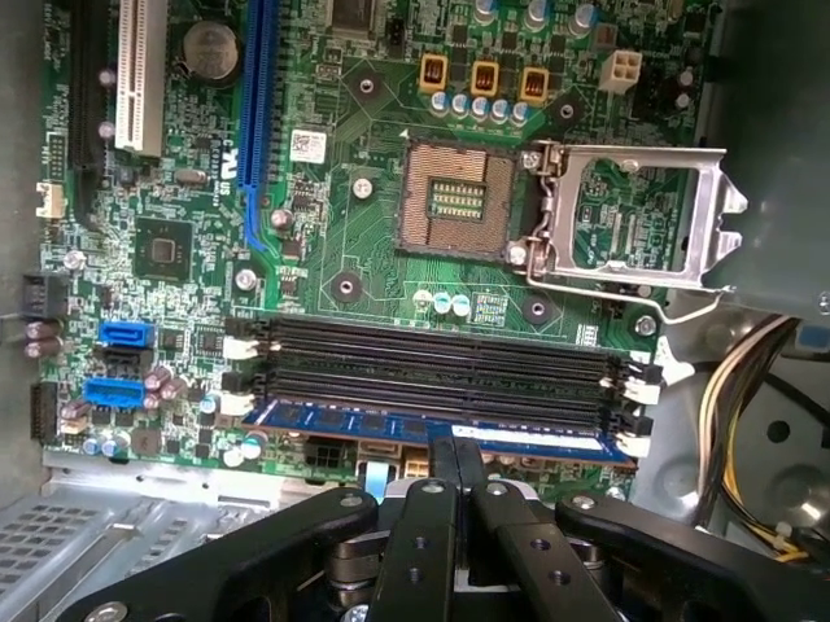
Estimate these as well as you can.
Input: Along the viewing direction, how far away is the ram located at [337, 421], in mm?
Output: The camera is 187 mm from the ram located at [337, 421].
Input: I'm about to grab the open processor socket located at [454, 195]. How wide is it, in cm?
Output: I'd put it at 4.0 cm.
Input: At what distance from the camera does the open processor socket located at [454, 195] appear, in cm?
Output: 19.4 cm from the camera.
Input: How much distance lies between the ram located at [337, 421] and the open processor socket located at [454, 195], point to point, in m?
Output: approx 0.095 m
